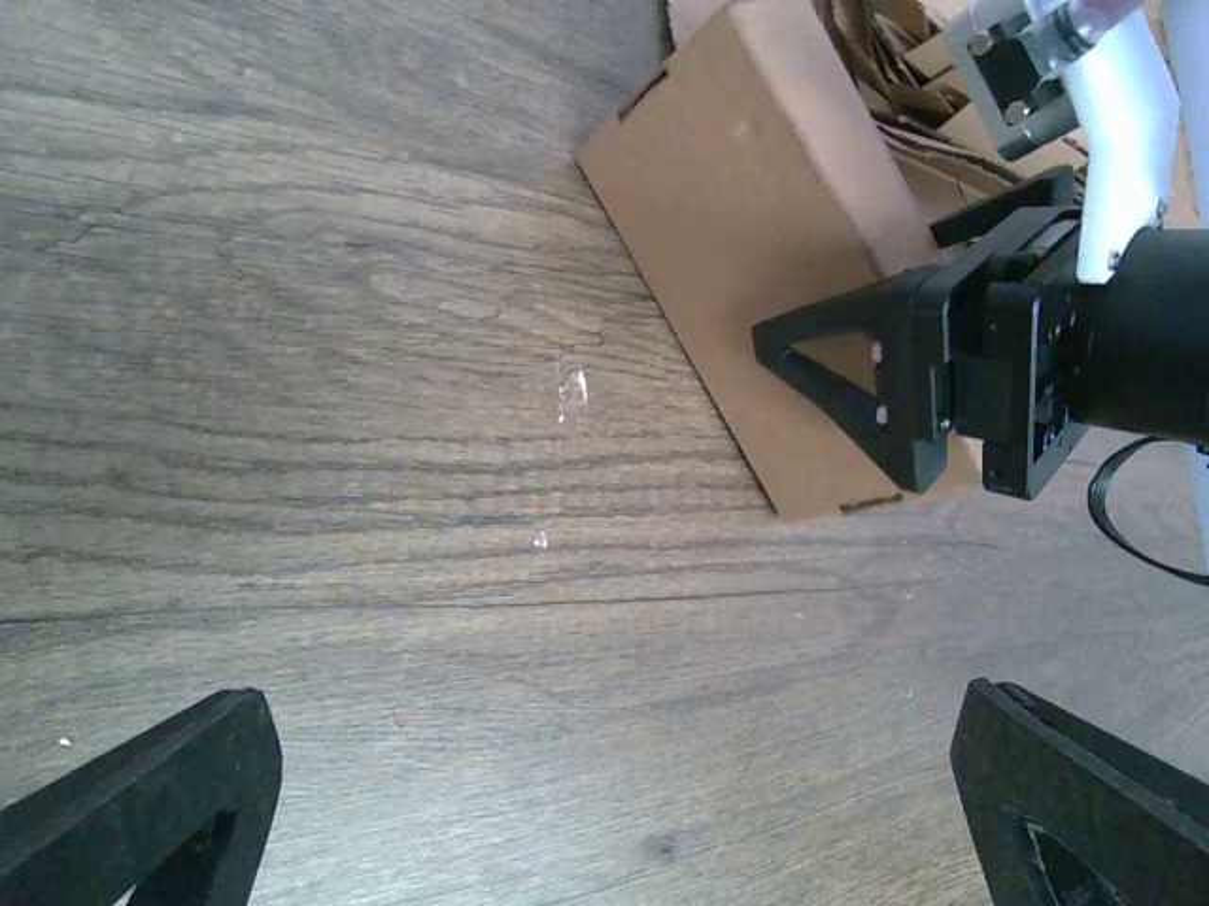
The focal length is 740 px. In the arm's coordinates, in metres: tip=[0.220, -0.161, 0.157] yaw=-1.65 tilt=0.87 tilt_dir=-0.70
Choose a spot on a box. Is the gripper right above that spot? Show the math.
Box: pixel (749, 184)
Spot straight below the gripper: (330, 681)
Offset right in the picture ≈ 0.109 m
Offset up in the picture ≈ 0.162 m
Picture right, in the arm's axes = (cos(yaw), sin(yaw)) = (cos(-1.65), sin(-1.65)) = (-0.079, -0.997)
Picture up, in the arm's axes = (-sin(yaw), cos(yaw)) = (0.997, -0.079)
Move = offset right · picture right + offset up · picture up = 0.109 · (-0.079, -0.997) + 0.162 · (0.997, -0.079) = (0.153, -0.121) m
Goal = tip + move = (0.220, -0.161) + (0.153, -0.121) = (0.373, -0.282) m
Length of the move = √(0.153² + (-0.121)²) = 0.195 m
Lined up (within 0.02 m)? 0.195 ≥ 0.02, so no
